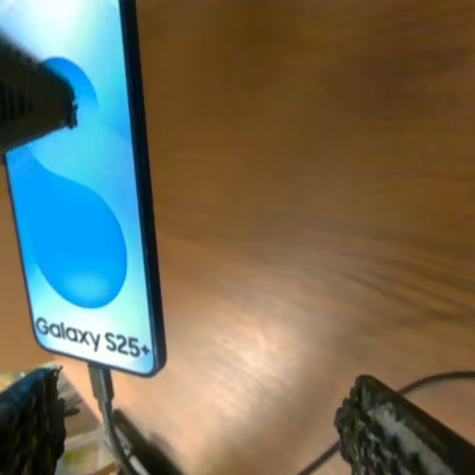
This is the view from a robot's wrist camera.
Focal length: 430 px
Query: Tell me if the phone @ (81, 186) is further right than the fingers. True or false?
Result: False
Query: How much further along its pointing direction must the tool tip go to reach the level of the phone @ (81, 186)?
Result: Roughly 0.099 m.
